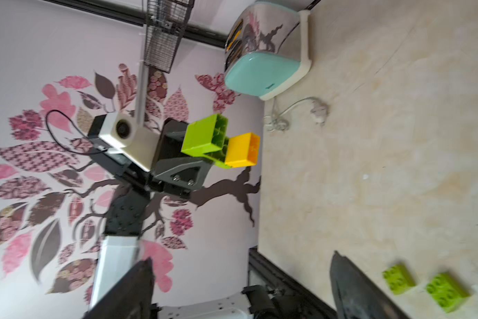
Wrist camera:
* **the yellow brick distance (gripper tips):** 16.6 cm
